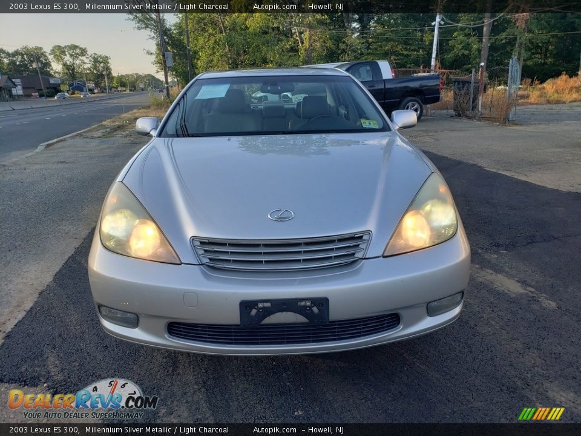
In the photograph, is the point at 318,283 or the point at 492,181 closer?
the point at 318,283

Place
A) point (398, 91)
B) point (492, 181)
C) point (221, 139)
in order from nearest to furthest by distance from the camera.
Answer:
point (221, 139)
point (492, 181)
point (398, 91)

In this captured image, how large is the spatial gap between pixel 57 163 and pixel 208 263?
7.13m

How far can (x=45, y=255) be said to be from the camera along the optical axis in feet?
11.8

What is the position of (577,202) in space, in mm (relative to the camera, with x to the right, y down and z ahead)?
(3298, -178, 4723)

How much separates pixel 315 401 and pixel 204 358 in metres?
0.68

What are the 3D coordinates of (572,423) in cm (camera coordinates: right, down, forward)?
(122, 89, 178)

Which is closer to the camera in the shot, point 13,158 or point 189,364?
point 189,364

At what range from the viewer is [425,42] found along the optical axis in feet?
126

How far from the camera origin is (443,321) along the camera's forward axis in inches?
76.7

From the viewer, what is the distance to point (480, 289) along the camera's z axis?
115 inches

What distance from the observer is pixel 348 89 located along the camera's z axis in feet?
11.7

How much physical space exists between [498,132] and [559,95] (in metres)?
18.5

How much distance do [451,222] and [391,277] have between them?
1.72 ft

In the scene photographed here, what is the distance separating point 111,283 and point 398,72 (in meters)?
19.8

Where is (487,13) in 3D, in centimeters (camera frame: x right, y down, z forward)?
(1127, -1169, 2348)

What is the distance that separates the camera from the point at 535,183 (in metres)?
5.56

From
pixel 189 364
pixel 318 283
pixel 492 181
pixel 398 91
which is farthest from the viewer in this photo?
pixel 398 91

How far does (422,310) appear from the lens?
6.18ft

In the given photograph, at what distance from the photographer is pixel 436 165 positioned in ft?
22.1

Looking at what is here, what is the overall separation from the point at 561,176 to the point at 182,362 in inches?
235

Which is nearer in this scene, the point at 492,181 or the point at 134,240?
the point at 134,240

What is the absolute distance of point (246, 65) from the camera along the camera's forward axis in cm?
2988
